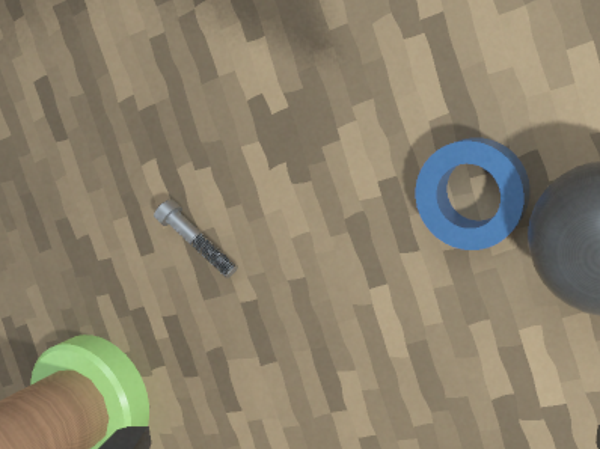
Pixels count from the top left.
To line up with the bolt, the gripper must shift left.
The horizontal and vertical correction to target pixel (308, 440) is 5 cm to the left and 18 cm down.
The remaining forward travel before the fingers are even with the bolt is 25 cm.
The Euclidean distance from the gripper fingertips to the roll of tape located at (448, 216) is 20 cm.
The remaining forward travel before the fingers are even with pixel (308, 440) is 22 cm.
